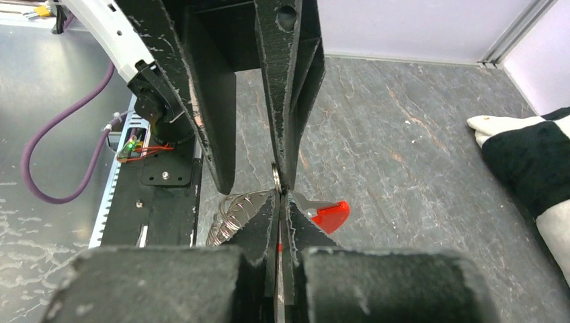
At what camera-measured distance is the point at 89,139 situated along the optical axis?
44.7 centimetres

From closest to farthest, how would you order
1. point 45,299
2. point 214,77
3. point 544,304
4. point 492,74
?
point 214,77, point 45,299, point 544,304, point 492,74

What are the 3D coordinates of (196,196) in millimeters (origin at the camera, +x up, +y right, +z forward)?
(-50, -126, 421)

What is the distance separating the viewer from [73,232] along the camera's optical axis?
0.371 metres

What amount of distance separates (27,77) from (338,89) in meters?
0.559

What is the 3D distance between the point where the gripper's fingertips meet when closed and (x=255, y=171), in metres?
0.313

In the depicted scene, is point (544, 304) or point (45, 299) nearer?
point (45, 299)

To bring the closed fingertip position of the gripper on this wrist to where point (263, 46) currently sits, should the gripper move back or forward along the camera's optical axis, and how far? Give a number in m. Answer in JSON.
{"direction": "back", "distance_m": 0.033}

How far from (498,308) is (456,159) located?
248 millimetres

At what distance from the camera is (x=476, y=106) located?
2.030ft

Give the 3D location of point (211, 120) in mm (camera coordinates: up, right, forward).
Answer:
(20, -34, 138)

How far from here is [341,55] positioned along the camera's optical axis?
653mm

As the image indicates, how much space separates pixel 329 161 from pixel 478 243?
0.853 ft

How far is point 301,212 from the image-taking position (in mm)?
109

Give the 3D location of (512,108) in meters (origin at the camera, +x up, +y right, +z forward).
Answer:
(0.118, 0.502, 0.631)

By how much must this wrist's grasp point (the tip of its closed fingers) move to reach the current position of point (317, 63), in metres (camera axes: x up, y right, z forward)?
(0.073, 0.021, 0.016)

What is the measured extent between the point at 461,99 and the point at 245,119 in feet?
1.545

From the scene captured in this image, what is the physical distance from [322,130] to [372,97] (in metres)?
0.148

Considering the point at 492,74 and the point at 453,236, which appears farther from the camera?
the point at 492,74

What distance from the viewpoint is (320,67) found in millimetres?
169

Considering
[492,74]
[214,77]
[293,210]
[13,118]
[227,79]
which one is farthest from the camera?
[492,74]

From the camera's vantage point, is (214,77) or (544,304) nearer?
(214,77)

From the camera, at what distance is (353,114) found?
0.555 metres

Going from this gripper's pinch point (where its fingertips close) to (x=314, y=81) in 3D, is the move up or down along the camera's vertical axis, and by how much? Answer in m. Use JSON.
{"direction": "up", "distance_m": 0.063}

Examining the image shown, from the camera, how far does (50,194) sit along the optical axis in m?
0.392

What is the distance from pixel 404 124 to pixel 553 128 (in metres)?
0.214

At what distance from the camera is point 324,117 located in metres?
0.541
